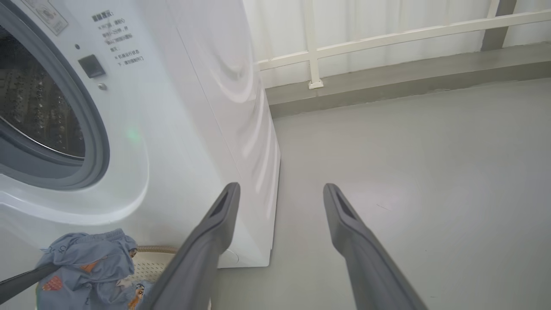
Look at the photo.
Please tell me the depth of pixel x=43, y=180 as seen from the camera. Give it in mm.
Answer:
365 mm
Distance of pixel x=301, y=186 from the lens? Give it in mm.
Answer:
672 mm
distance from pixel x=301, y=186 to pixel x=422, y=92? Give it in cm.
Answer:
74.5 cm
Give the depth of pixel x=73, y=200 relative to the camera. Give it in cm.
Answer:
39.2 cm
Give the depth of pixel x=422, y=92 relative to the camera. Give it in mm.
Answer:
928 mm
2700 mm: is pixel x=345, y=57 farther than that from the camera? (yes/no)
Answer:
no
